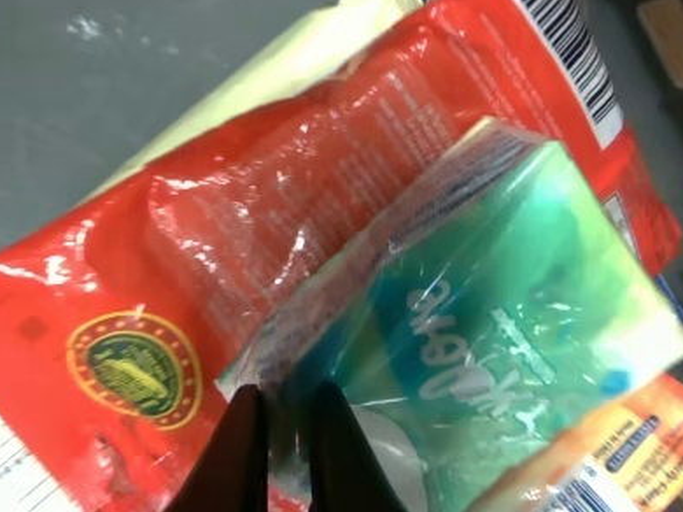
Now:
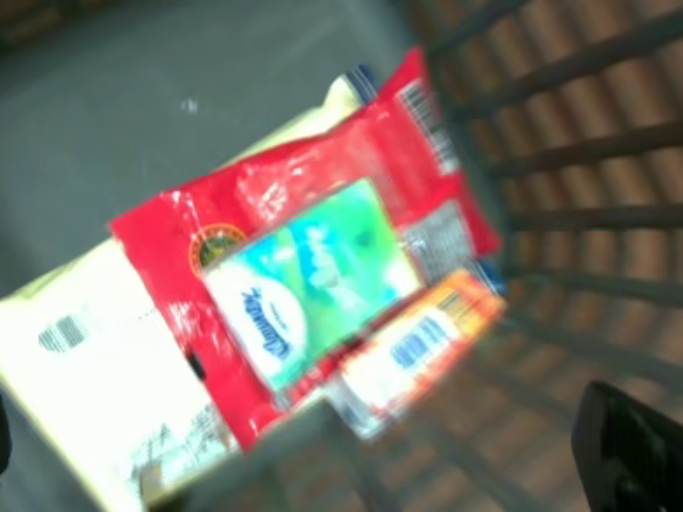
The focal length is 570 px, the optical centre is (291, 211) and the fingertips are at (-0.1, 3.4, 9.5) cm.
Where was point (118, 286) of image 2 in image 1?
out of view
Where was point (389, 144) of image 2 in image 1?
[481, 93]
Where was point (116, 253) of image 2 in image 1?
out of view
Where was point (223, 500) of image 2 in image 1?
out of view
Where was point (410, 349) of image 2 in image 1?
out of view
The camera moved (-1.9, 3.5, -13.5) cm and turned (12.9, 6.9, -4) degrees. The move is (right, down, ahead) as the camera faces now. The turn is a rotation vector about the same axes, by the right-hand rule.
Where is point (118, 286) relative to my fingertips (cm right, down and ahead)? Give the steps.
Same point in image 1: out of view, so can't triangulate
Estimated depth ≈ 23.8 cm
Right of the camera = (x − centre x) × depth / focal length = (118 − 291) × 23.8 / 570 = -7.2 cm
Down from the camera = (y − centre y) × depth / focal length = (286 − 211) × 23.8 / 570 = 3.1 cm
From the fingertips = (right, down, depth) − fingertips = (-7.2, 3.1, 23.8) − (-0.1, 3.4, 9.5) = (-7.1, -0.3, 14.3) cm
Would closing now pinch that exact spot? no
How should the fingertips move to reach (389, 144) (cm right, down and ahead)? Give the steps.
Same point in image 1: (481, 93)
Lens distortion: small
Corrected for the turn = (481, 93) rotated by (-12.9, -6.9, 4) degrees = (407, 235)
Parallax in y = 235 − 144 = 91 px
Pixels from centre = 235 − 211 = 24 px
Depth = (focal length × move down − pixels from centre × move ahead) / parallax = (570 × 3.5 − 24 × (-13.5)) / 91 = (1995 − (-324)) / 91 = 2319 / 91 = 25.5 cm
Right of the camera = (x − centre x) × depth / focal length = (389 − 291) × 25.5 / 570 = 4.4 cm
Down from the camera = (y − centre y) × depth / focal length = (144 − 211) × 25.5 / 570 = -3.0 cm
From the fingertips = (right, down, depth) − fingertips = (4.4, -3.0, 25.5) − (-0.1, 3.4, 9.5) = (4.5, -6.4, 16.0) cm
Would closing now pinch that exact spot? no
